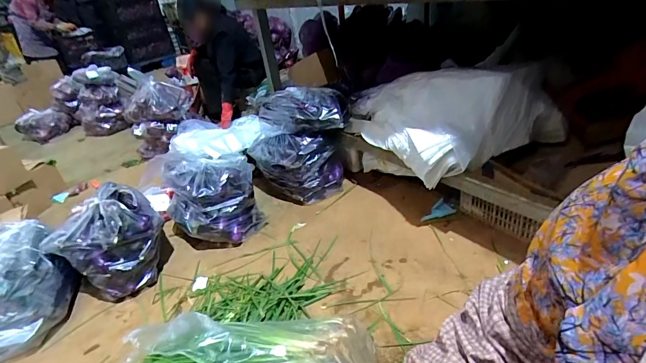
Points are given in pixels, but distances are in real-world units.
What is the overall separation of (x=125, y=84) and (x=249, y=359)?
2.45 metres

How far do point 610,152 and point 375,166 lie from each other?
2.532 ft

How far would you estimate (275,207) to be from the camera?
1521 millimetres

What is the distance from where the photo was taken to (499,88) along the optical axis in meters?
1.01

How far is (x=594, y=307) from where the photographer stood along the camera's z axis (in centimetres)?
22.8

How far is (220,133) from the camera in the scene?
1.56m

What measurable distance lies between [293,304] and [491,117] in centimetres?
79.9

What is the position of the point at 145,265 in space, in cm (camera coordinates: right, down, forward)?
(-59.1, 28.1, 117.0)

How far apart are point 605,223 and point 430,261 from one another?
94.5 centimetres

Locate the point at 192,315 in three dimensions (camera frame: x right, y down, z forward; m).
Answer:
(-0.254, 0.262, 0.682)

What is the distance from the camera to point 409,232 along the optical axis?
1.25 meters

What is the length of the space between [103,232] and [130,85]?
5.693 ft

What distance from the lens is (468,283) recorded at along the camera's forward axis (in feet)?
3.35

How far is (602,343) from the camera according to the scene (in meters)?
0.23

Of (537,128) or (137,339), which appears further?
(537,128)

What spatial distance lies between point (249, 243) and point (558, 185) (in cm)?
106.2

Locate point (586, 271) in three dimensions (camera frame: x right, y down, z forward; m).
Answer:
(0.184, 0.063, 0.245)

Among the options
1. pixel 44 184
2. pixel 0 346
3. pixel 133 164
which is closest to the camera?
pixel 0 346

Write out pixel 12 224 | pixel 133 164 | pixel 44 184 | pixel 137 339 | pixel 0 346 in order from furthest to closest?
pixel 133 164
pixel 44 184
pixel 12 224
pixel 0 346
pixel 137 339

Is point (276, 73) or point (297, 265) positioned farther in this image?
point (276, 73)

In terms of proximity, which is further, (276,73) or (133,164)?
(133,164)

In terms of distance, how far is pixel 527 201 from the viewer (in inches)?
36.44

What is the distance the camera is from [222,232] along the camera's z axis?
127.4 cm
